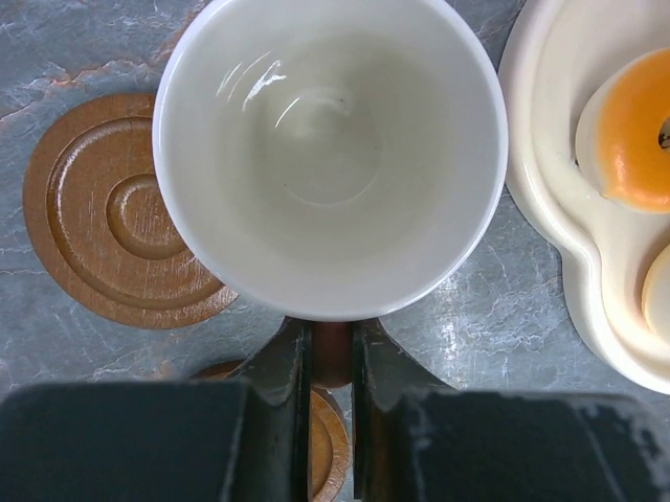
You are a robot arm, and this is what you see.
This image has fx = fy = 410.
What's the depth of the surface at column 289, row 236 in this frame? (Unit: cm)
14.0 cm
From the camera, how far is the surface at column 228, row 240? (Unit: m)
0.108 m
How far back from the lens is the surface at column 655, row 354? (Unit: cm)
22.1 cm
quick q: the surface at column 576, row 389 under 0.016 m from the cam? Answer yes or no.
no
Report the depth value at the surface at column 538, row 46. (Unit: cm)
17.2 cm
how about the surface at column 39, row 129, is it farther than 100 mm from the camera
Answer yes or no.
yes
